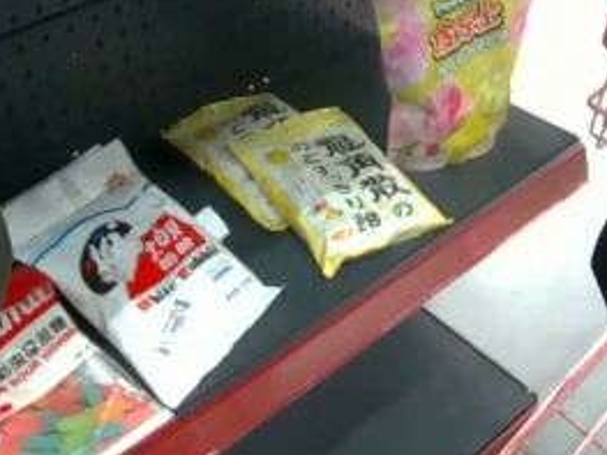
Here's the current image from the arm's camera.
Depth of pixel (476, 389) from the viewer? about 939 millimeters
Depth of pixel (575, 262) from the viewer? about 1267 millimeters
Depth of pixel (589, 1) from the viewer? about 2148 millimeters
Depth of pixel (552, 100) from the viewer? about 1789 millimeters
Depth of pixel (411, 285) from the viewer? about 622 millimeters
